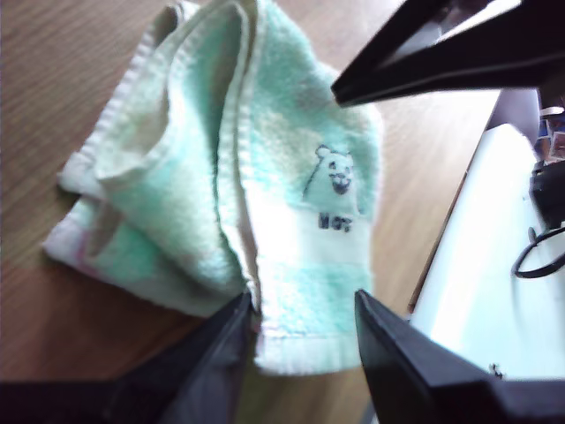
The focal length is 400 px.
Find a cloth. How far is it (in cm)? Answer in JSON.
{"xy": [228, 163], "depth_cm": 14.5}
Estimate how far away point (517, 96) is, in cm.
43.7
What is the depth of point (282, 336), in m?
0.13
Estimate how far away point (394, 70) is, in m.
0.14
